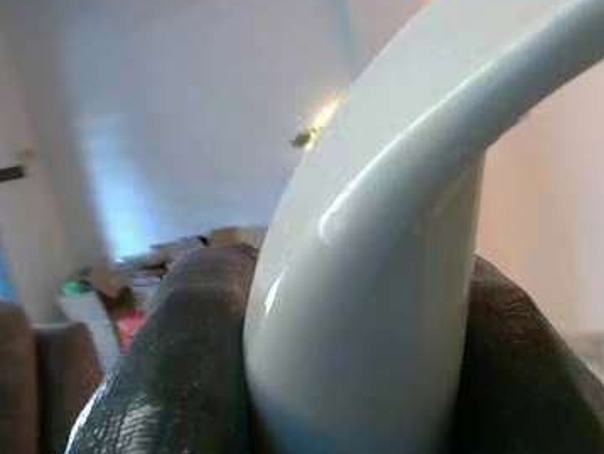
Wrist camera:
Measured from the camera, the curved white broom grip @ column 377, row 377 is 58 millimetres away.
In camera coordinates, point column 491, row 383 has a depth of 61 millimetres.
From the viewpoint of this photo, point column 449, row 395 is 62 millimetres away.
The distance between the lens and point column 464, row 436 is 62 millimetres.
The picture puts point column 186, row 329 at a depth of 63 millimetres.
